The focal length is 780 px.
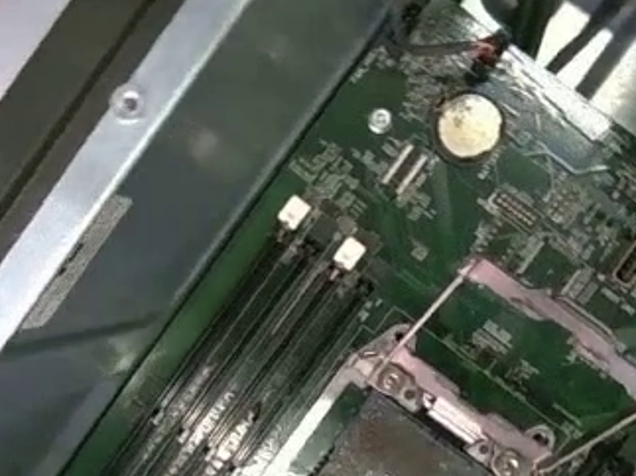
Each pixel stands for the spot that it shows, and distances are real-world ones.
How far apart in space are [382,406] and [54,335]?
11.6cm

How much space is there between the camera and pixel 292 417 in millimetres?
252

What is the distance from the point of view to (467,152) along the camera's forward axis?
0.25 metres

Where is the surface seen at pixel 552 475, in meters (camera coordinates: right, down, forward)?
(0.077, 0.078, 0.247)

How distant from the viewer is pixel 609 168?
0.25 metres

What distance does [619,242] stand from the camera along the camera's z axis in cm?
24.9

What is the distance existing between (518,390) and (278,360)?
0.08 meters

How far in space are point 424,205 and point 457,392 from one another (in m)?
0.06

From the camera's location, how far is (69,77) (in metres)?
0.11

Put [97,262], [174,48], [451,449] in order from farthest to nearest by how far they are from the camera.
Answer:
1. [451,449]
2. [97,262]
3. [174,48]

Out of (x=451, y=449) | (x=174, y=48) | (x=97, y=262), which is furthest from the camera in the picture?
(x=451, y=449)

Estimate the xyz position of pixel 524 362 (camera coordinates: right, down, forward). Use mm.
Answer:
(68, 41, 249)

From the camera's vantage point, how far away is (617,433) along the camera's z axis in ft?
0.81

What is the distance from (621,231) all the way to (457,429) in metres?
0.08

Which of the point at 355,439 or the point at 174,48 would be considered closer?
the point at 174,48

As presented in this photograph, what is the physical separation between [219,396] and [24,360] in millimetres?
102

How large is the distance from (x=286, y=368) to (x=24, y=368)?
4.10 inches

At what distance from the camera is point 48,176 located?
0.349 feet

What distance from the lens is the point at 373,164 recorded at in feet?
0.84

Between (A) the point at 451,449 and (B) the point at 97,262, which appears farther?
(A) the point at 451,449

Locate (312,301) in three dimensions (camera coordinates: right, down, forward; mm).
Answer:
(-2, 21, 251)

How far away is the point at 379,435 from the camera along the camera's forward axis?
246 millimetres

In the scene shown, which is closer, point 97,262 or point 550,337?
point 97,262
